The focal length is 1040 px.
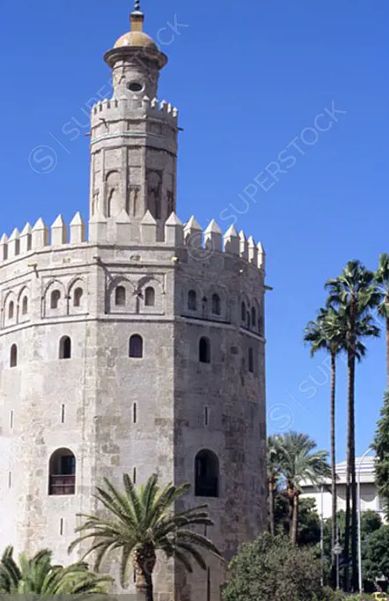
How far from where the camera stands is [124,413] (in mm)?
33997

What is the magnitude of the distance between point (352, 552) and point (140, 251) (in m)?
22.1

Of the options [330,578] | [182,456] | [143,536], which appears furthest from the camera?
[330,578]

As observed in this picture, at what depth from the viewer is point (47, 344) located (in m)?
35.3

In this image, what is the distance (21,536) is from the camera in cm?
3417

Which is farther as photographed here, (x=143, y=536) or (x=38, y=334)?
(x=38, y=334)

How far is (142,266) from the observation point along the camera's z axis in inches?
1389

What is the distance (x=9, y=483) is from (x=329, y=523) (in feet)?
113

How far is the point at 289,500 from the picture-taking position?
184ft

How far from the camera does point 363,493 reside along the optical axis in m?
78.0

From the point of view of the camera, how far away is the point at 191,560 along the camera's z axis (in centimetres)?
3396

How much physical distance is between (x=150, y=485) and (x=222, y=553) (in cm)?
653

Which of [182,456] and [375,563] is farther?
[375,563]

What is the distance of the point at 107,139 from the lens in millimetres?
38097

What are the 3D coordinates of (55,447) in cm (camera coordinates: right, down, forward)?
(-461, 484, 3417)

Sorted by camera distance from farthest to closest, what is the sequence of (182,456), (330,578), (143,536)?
(330,578)
(182,456)
(143,536)

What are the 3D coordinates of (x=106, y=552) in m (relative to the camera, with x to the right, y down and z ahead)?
(-2.81, 8.00, 32.65)

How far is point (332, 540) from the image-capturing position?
5356cm

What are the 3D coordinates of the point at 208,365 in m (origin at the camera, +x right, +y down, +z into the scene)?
(0.47, 2.22, 35.69)

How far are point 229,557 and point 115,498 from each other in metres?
6.20

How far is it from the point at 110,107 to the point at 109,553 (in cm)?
1609

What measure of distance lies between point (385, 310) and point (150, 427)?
11.8 metres
